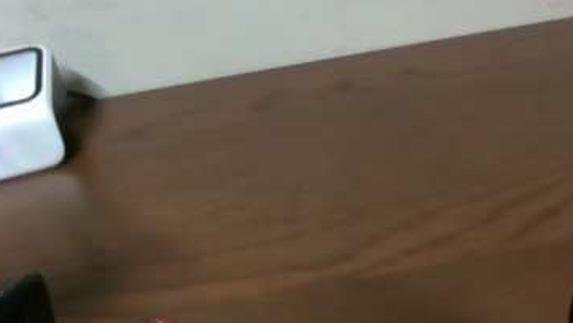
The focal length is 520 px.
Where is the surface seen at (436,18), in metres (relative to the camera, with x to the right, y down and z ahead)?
(0.175, -0.167, 0.585)

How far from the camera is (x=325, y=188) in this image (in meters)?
0.400

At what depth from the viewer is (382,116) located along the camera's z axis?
47.7 centimetres

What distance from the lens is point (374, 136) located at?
0.450m

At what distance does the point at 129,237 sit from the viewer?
387 mm

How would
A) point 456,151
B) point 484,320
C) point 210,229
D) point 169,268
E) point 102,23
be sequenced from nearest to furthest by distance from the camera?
point 484,320 < point 169,268 < point 210,229 < point 456,151 < point 102,23

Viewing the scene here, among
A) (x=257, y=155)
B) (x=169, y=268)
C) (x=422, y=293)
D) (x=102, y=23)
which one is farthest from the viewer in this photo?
(x=102, y=23)

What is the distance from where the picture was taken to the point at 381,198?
0.381m

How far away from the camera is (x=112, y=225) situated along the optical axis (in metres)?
0.404

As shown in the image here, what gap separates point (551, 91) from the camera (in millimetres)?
467

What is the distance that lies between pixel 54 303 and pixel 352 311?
192 mm

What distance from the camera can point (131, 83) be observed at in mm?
597

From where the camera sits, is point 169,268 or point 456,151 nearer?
point 169,268

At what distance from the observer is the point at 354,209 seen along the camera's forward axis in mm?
375

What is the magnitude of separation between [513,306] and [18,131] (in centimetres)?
41.6

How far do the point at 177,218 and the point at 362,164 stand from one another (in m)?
0.151

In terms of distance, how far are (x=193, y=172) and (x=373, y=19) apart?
281 millimetres

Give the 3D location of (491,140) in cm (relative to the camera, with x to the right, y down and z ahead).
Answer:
(16.9, -1.7, 41.9)

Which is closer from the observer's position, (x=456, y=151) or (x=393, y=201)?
(x=393, y=201)

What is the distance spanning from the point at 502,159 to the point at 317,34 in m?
0.272

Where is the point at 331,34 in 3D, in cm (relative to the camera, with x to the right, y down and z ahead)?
(5.3, -14.7, 58.5)

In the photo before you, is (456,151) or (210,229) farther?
(456,151)

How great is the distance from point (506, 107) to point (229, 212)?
26.5 cm
